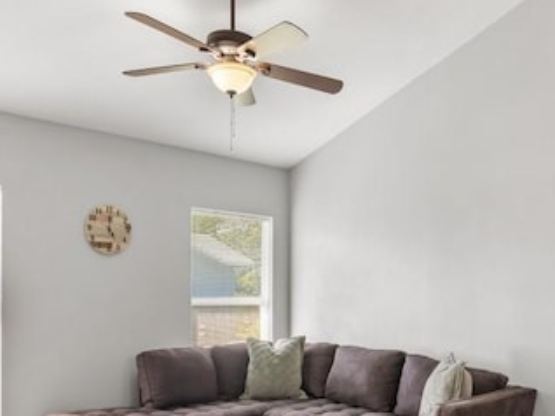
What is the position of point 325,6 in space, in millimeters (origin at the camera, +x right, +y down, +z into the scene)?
(297, -1142, 3474)

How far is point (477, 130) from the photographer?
3.90m

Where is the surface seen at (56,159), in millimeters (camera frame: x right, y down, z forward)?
(-1501, -308, 4411)

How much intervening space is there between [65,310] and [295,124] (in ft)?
7.33

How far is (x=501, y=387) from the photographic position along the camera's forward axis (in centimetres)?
333

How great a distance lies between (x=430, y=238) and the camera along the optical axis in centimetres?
418

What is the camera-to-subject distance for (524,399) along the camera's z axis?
3166 mm

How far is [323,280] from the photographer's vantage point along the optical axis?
5.21m

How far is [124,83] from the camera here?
13.3 ft

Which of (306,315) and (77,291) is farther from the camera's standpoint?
(306,315)

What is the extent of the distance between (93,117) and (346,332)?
2548 mm

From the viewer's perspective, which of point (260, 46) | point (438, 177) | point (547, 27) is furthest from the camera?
point (438, 177)

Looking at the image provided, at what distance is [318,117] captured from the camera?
483 centimetres

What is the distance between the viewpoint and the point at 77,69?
12.6 ft

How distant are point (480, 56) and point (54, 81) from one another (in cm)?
274

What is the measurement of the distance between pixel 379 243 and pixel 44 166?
248cm

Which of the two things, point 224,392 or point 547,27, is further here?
point 224,392

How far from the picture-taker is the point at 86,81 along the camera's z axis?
398cm

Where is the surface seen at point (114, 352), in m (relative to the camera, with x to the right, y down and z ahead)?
(-1.19, 1.09, 4.46)

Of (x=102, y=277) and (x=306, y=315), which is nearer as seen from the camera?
(x=102, y=277)

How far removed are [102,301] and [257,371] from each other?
126cm

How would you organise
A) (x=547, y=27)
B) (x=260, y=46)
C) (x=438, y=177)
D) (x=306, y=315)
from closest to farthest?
(x=260, y=46)
(x=547, y=27)
(x=438, y=177)
(x=306, y=315)

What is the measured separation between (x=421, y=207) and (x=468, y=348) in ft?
3.69
